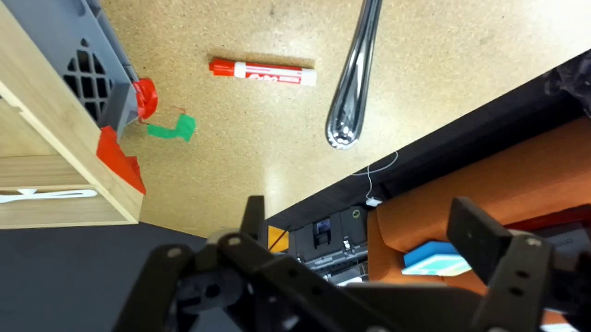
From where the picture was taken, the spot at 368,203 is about 9.2 feet away.
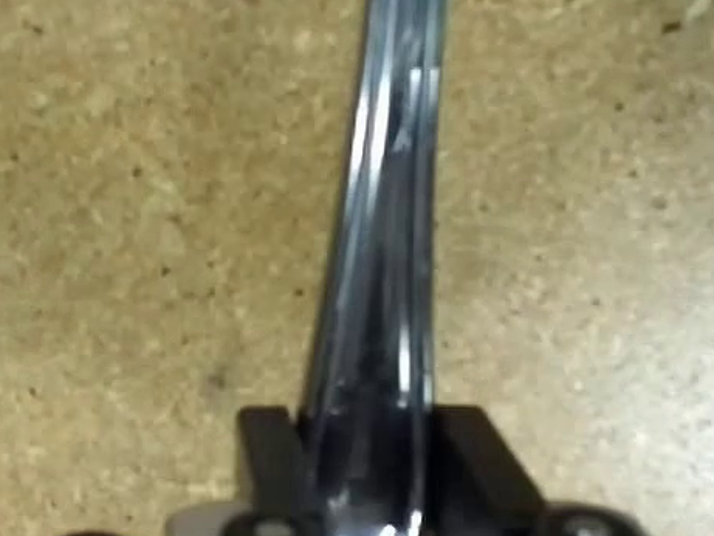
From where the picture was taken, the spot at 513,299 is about 0.7 feet away.
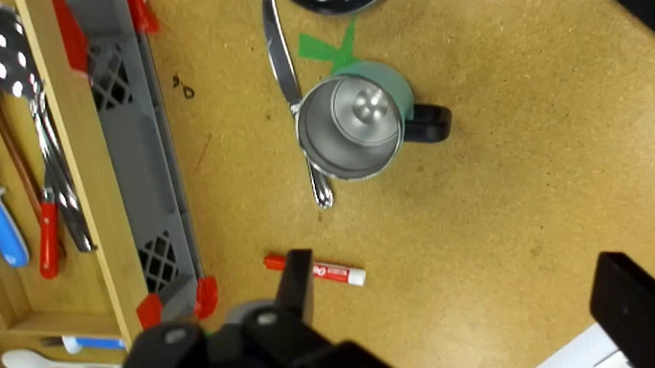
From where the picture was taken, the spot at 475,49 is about 1.6 feet away.
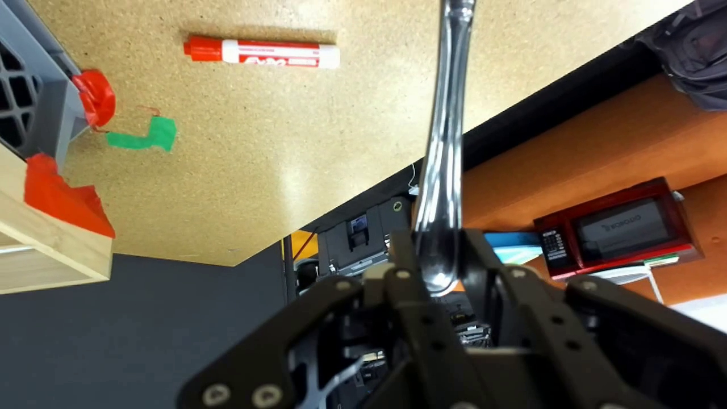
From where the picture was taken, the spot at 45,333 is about 2.0 feet away.
